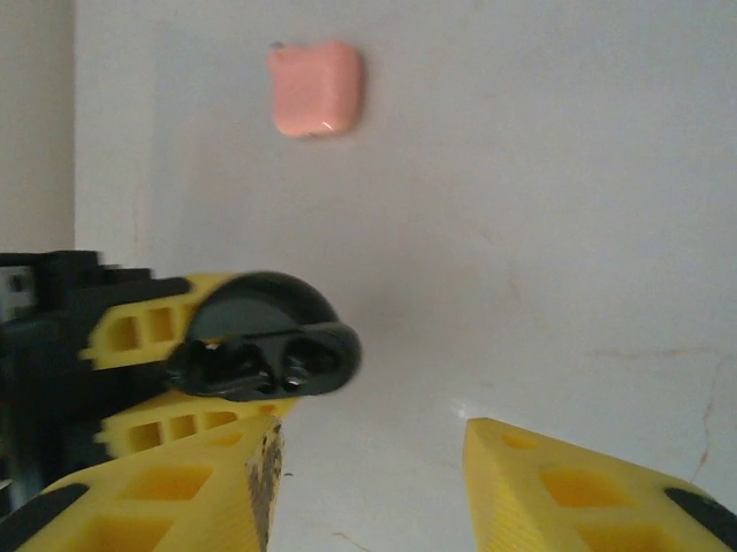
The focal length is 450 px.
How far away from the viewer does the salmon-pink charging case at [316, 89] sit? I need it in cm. 22.7 cm
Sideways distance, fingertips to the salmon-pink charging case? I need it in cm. left 2.8 cm
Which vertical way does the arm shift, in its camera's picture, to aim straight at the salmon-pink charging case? up
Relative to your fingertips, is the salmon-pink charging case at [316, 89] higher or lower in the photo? higher
